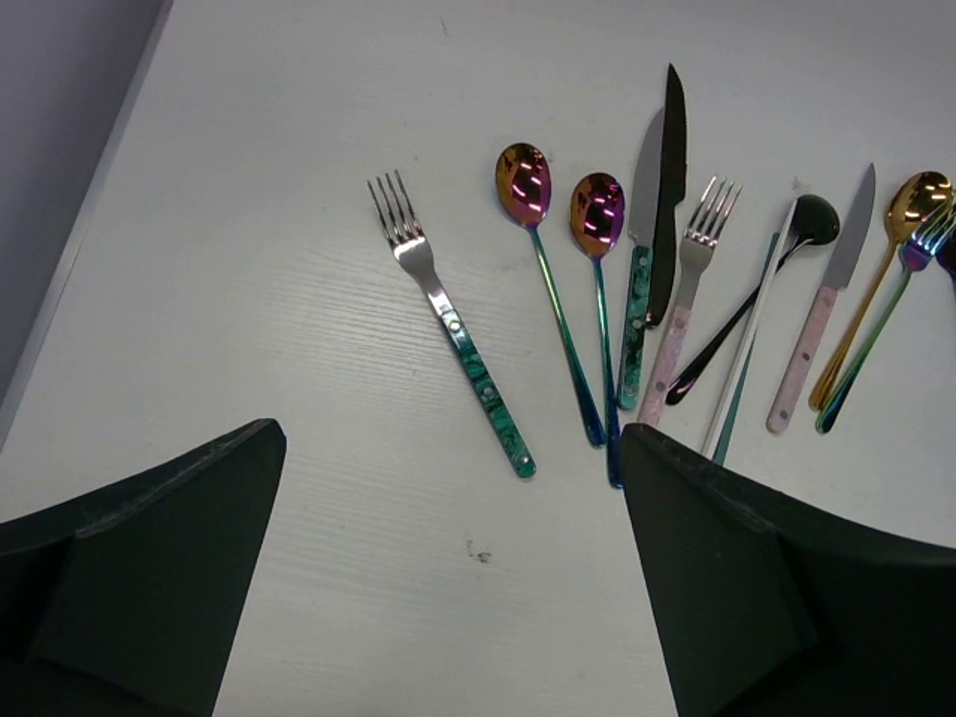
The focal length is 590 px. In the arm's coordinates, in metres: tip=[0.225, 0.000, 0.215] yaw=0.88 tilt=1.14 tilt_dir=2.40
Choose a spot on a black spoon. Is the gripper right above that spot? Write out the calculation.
Black spoon: at (814, 217)
Spot straight below the gripper: (421, 484)
Gap right in the picture ≈ 0.274 m
Gap up in the picture ≈ 0.189 m
Picture right, in the arm's axes = (cos(yaw), sin(yaw)) = (cos(0.88), sin(0.88)) = (0.637, 0.771)
Picture up, in the arm's axes = (-sin(yaw), cos(yaw)) = (-0.771, 0.637)
Move = gap right × picture right + gap up × picture up = 0.274 × (0.637, 0.771) + 0.189 × (-0.771, 0.637) = (0.029, 0.332) m
Target = tip + move = (0.225, 0.000) + (0.029, 0.332) = (0.254, 0.332) m
Distance to move = √(0.029² + 0.332²) = 0.333 m
Lined up (within 0.02 m)? 0.333 ≥ 0.02, so no
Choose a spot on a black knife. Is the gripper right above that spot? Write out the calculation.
Black knife: at (672, 193)
Spot straight below the gripper: (421, 484)
Gap right in the picture ≈ 0.172 m
Gap up in the picture ≈ 0.205 m
Picture right, in the arm's axes = (cos(yaw), sin(yaw)) = (cos(0.88), sin(0.88)) = (0.637, 0.771)
Picture up, in the arm's axes = (-sin(yaw), cos(yaw)) = (-0.771, 0.637)
Move = gap right × picture right + gap up × picture up = 0.172 × (0.637, 0.771) + 0.205 × (-0.771, 0.637) = (-0.048, 0.263) m
Target = tip + move = (0.225, 0.000) + (-0.048, 0.263) = (0.177, 0.263) m
Distance to move = √((-0.048)² + 0.263²) = 0.267 m
Lined up (within 0.02 m)? 0.267 ≥ 0.02, so no
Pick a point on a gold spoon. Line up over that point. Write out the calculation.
Gold spoon: at (928, 190)
Spot straight below the gripper: (421, 484)
Gap right in the picture ≈ 0.357 m
Gap up in the picture ≈ 0.209 m
Picture right, in the arm's axes = (cos(yaw), sin(yaw)) = (cos(0.88), sin(0.88)) = (0.637, 0.771)
Picture up, in the arm's axes = (-sin(yaw), cos(yaw)) = (-0.771, 0.637)
Move = gap right × picture right + gap up × picture up = 0.357 × (0.637, 0.771) + 0.209 × (-0.771, 0.637) = (0.066, 0.408) m
Target = tip + move = (0.225, 0.000) + (0.066, 0.408) = (0.291, 0.408) m
Distance to move = √(0.066² + 0.408²) = 0.413 m
Lined up already (within 0.02 m)? 0.413 ≥ 0.02, so no
